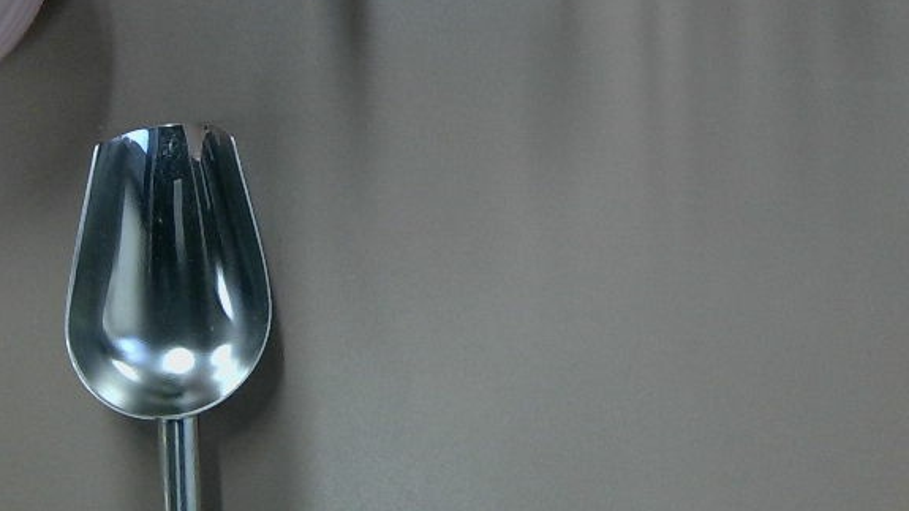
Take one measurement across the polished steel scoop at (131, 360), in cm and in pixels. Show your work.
Actual span ~ 8.4 cm
Opposite edges: (70, 352), (245, 377)
Span in the image = sqrt((245 - 70)**2 + (377 - 352)**2) = 177 px
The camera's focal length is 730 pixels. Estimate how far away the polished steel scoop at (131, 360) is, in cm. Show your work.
Distance = focal length * actual span / span in the image = 730 * 8.4 / 177 = 34.6 cm
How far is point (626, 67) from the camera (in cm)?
39.4
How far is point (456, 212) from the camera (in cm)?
39.2
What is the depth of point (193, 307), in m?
0.361
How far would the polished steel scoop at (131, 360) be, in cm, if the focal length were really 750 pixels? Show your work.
Distance = focal length * actual span / span in the image = 750 * 8.4 / 177 = 35.6 cm
